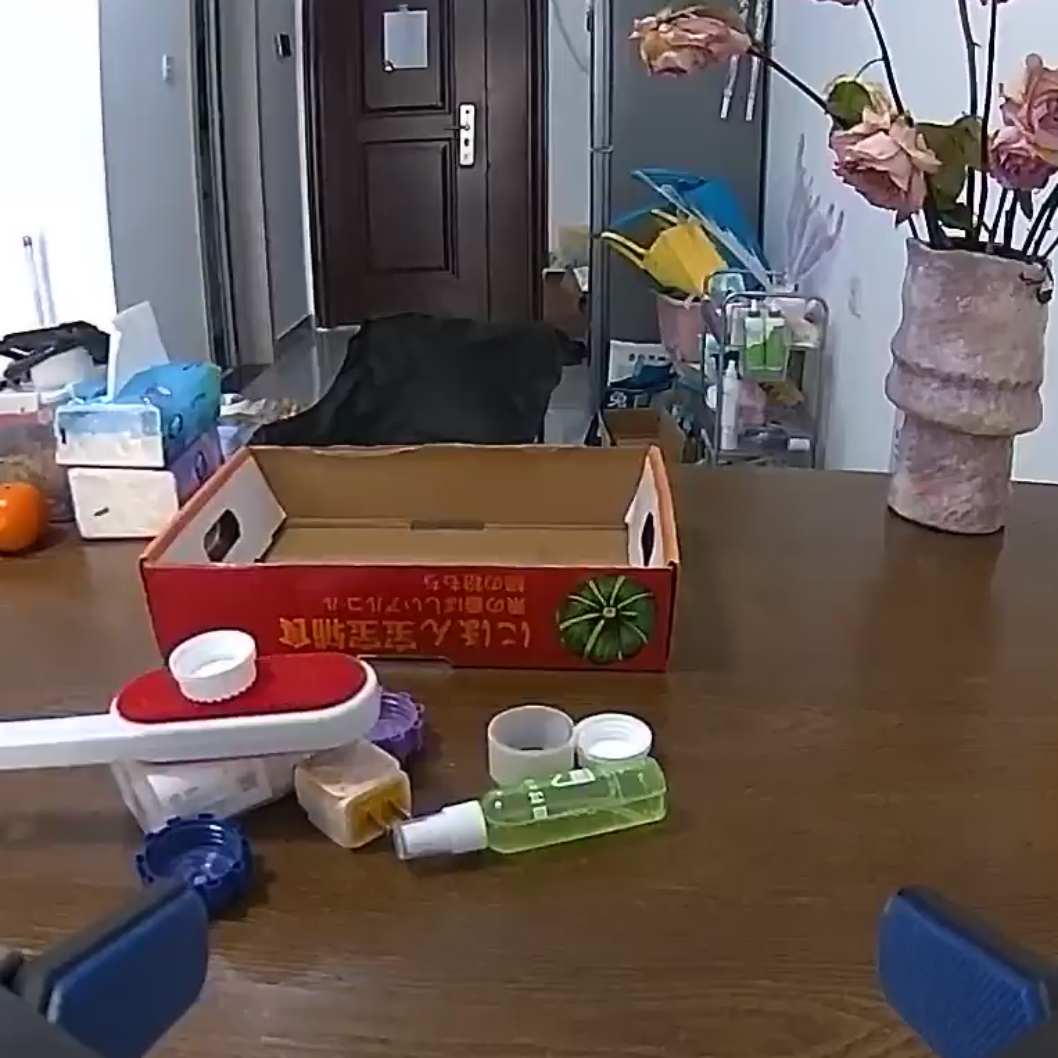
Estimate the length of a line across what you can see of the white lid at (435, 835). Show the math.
True size ≈ 4.3 cm
Opposite edges: (394, 845), (485, 823)
Apparent size = √((485 - 394)² + (845 - 823)²) = 94 px
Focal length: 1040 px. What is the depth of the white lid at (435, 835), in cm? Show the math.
Depth = focal length · true size / apparent size = 1040 · 4.3 / 94 = 47.6 cm
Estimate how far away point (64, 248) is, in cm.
272.9
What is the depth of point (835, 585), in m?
0.738
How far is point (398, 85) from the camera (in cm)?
440.4
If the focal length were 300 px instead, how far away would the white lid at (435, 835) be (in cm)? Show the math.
Depth = focal length · true size / apparent size = 300 · 4.3 / 94 = 13.7 cm
